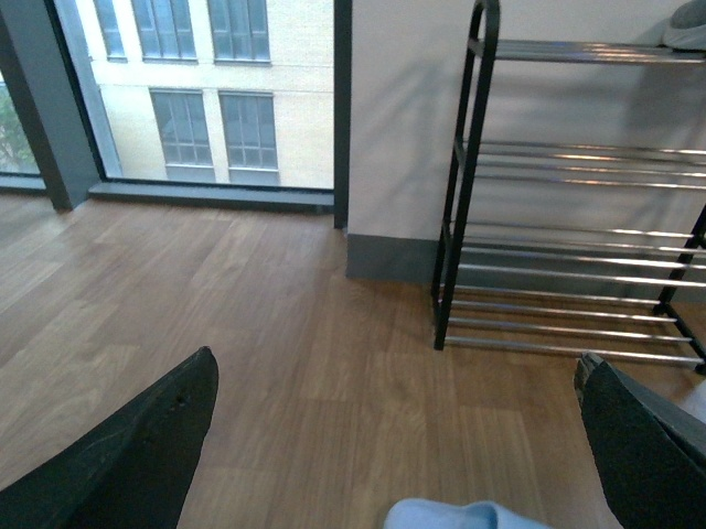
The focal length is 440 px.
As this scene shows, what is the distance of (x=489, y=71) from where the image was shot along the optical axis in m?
0.539

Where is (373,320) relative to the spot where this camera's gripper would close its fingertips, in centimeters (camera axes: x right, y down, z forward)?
(3.3, 7.9, 79.3)

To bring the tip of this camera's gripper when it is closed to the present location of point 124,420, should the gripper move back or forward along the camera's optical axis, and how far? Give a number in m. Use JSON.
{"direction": "back", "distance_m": 0.028}

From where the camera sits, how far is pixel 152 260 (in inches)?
42.44

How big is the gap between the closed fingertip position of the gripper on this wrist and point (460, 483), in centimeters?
58.9

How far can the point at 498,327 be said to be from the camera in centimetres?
87.7

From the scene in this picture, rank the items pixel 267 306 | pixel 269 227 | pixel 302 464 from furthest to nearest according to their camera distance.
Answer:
1. pixel 269 227
2. pixel 267 306
3. pixel 302 464

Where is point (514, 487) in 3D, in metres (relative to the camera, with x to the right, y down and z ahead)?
(0.223, 0.299, 0.601)

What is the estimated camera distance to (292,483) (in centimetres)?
60.1

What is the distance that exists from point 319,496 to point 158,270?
686mm

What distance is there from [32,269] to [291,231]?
0.628 metres

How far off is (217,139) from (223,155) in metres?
0.056

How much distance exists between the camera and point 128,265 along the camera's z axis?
3.465 ft

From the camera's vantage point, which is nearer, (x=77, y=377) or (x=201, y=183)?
(x=77, y=377)

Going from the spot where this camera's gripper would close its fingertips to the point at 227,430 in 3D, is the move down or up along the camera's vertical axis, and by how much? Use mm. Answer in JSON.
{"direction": "down", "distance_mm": 222}

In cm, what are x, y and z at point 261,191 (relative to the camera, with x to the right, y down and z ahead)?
(-29.3, -25.8, 142.6)

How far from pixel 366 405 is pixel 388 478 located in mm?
130

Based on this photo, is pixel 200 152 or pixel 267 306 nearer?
pixel 267 306

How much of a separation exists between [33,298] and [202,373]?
3.531 ft

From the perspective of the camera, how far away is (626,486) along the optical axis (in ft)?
0.259

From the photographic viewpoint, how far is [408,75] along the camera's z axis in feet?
2.501

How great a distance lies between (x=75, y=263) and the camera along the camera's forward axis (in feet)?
3.465

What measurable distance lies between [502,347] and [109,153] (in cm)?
137.4

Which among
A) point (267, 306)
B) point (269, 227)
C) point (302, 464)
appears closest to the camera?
point (302, 464)

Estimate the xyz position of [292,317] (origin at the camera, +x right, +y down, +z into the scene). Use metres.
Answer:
(-0.121, 0.096, 0.898)

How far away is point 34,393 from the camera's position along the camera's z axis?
2.364ft

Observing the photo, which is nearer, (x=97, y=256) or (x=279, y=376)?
(x=279, y=376)
